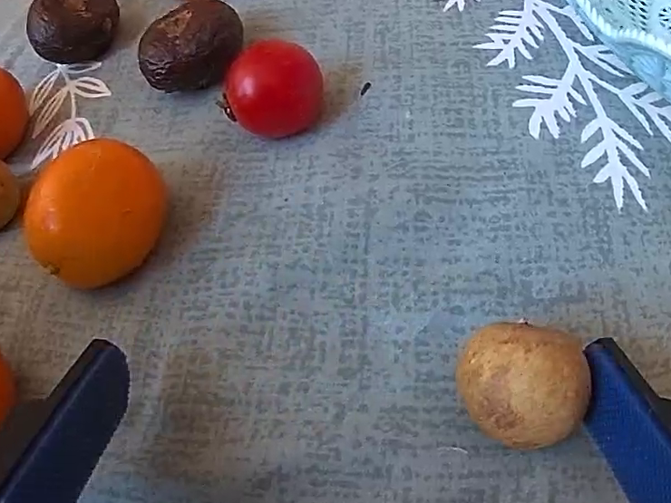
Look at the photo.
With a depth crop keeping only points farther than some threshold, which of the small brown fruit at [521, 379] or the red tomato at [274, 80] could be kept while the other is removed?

the red tomato

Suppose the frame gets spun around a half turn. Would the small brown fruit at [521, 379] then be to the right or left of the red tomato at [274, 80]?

left

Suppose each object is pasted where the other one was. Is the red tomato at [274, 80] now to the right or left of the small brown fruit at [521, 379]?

right

